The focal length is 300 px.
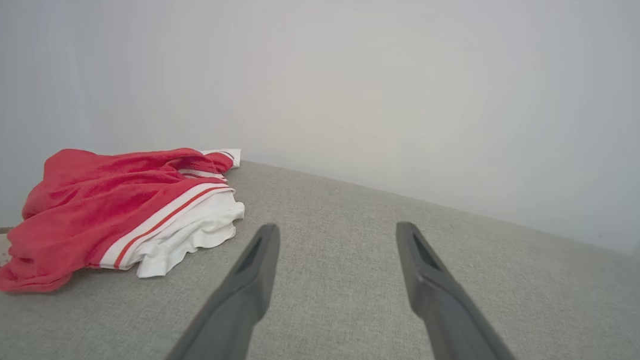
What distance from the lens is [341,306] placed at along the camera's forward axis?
0.827 ft

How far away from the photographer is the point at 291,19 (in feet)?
1.623

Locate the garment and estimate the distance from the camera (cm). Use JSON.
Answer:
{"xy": [110, 208], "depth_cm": 26.9}

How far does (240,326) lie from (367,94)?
496 mm

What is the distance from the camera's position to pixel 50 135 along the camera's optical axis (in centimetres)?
61.8

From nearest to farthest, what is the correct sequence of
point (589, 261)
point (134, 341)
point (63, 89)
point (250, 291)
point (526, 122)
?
1. point (250, 291)
2. point (134, 341)
3. point (589, 261)
4. point (526, 122)
5. point (63, 89)

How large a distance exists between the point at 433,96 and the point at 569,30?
21.7 centimetres

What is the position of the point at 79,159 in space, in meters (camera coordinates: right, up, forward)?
(-0.276, 0.024, 0.352)

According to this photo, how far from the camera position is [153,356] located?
21.4 centimetres

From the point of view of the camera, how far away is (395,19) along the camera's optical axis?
1.508ft

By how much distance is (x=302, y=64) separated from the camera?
524 mm

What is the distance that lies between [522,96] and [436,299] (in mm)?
523

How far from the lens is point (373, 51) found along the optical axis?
0.487m

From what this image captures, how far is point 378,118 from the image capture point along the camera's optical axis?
532 millimetres

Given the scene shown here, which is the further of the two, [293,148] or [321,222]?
[293,148]

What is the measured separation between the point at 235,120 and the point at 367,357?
500 millimetres

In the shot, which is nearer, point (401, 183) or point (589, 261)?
point (589, 261)

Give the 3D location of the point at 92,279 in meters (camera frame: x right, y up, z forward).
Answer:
(-0.198, -0.087, 0.264)
